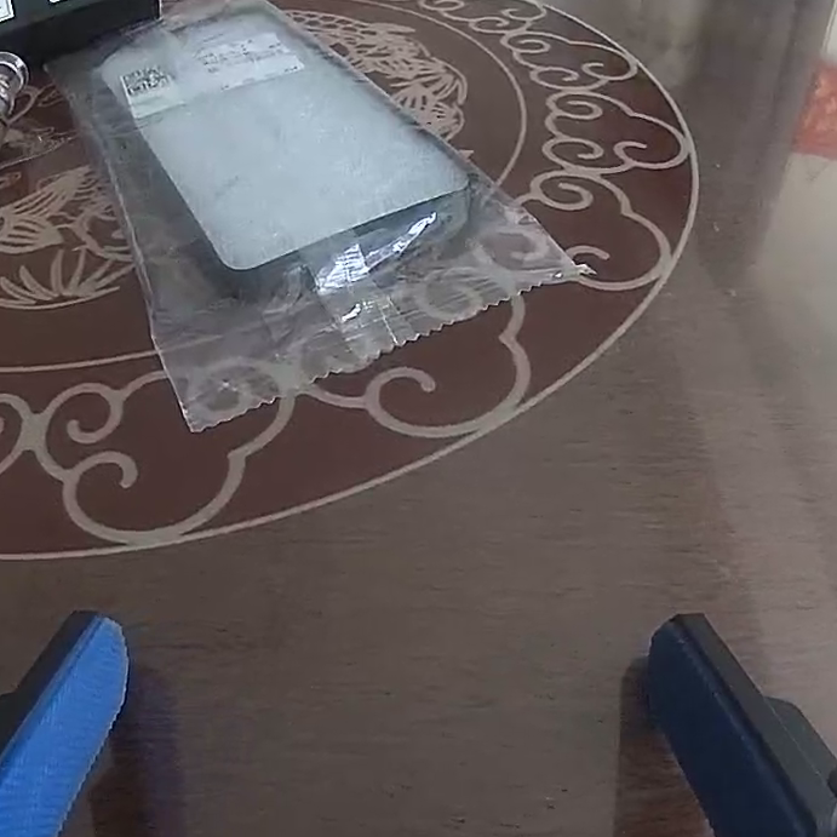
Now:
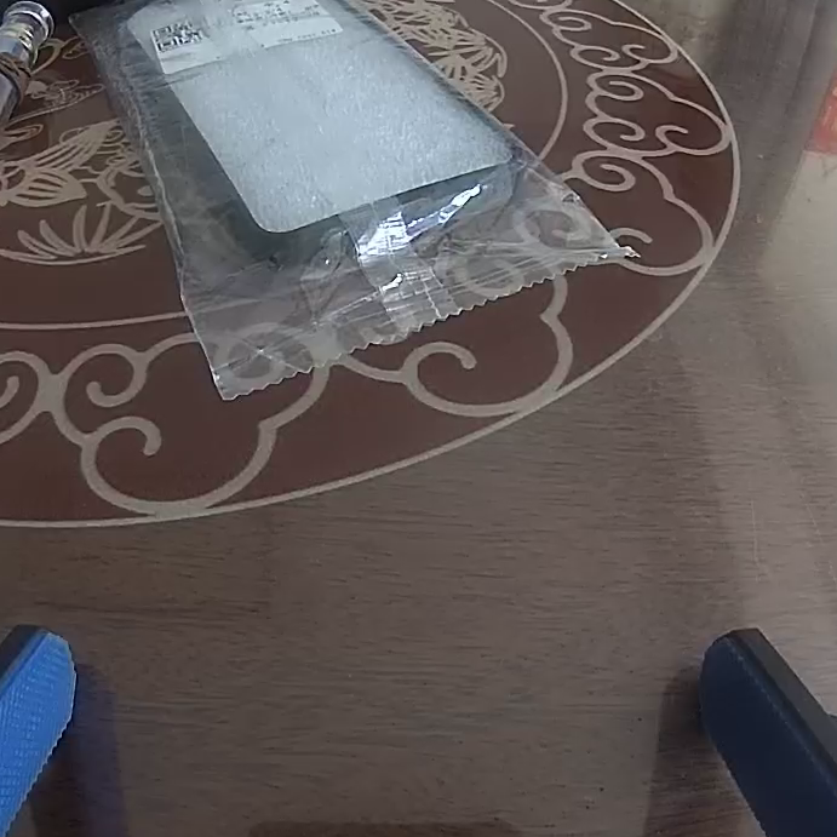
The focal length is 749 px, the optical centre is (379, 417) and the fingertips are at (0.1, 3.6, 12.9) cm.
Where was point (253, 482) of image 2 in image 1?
[223, 509]
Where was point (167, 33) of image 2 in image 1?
[137, 77]
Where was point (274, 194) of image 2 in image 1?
[238, 232]
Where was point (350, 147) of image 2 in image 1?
[309, 183]
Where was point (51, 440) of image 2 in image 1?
[34, 476]
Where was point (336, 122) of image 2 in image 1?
[295, 160]
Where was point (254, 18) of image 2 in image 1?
[219, 60]
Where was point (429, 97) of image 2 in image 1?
[386, 129]
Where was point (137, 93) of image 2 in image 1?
[107, 140]
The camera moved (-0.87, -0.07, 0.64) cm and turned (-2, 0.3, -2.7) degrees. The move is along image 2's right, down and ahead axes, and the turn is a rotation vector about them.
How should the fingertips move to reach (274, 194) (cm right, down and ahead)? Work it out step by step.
Same point in image 1: (238, 232)
Lens distortion: small
Without the rotation = (238, 232) rotated by (2, -0.3, 2.7) degrees = (242, 197)
Disparity in x = 242 - 274 = -32 px
Pixels from centre = 242 - 379 = -137 px
Depth = (focal length * move right - pixels from centre * move ahead) / disparity = (749 * (-0.87) - (-137) * 0.64) / (-32) = (-651.63 - (-87.68)) / (-32) = -563.95 / (-32) = 17.6 cm
Right of the camera ≈ -2.6 cm
Down from the camera ≈ -5.5 cm
Offset = (right, down, depth) - fingertips = (-2.6, -5.5, 17.6) - (0.1, 3.6, 12.9) = (-2.7, -9.1, 4.7) cm
Between the fingers? no
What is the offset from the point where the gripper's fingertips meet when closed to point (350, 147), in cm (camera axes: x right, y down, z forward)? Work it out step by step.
Same point in image 1: (309, 183)
Lens distortion: small
Without the rotation = (309, 183) rotated by (2, -0.3, 2.7) degrees = (316, 151)
Disparity in x = 316 - 350 = -34 px
Pixels from centre = 316 - 379 = -63 px
Depth = (focal length * move right - pixels from centre * move ahead) / disparity = (749 * (-0.87) - (-63) * 0.64) / (-34) = (-651.63 - (-40.32)) / (-34) = -611.31 / (-34) = 18.0 cm
Right of the camera ≈ -0.7 cm
Down from the camera ≈ -6.8 cm
Offset = (right, down, depth) - fingertips = (-0.7, -6.8, 18.0) - (0.1, 3.6, 12.9) = (-0.8, -10.4, 5.1) cm
Between the fingers? no
